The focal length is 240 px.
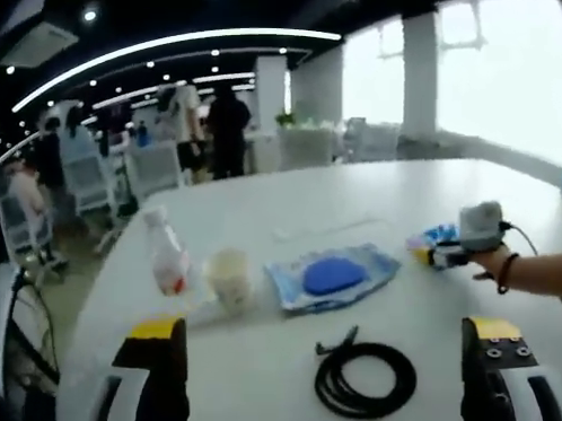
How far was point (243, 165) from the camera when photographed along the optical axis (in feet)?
9.060

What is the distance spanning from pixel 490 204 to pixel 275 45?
217.82 inches

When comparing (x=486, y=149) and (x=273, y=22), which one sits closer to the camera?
(x=486, y=149)

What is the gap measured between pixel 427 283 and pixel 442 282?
0.032 m

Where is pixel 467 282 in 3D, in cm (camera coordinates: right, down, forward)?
(32.2, 12.7, 31.1)

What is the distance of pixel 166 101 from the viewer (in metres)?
2.558

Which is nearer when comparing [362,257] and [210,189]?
[362,257]

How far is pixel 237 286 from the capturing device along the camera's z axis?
0.300 m

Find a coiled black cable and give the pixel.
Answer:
[363,378]

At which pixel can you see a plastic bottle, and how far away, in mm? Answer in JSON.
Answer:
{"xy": [164, 251], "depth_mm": 270}

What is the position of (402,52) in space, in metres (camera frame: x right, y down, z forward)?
(1.591, -2.286, 2.526)

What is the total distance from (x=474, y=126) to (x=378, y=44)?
2.195 meters

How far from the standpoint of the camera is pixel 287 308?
1.016 feet

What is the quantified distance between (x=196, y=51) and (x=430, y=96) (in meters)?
4.500

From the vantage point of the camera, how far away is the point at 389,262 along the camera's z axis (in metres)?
0.372

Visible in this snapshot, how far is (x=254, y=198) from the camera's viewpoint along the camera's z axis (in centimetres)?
79.0

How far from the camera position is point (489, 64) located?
135.9cm

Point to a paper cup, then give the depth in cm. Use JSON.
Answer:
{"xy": [228, 280], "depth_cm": 29.0}

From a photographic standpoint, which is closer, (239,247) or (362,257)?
(362,257)

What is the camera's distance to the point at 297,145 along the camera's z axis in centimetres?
199.0
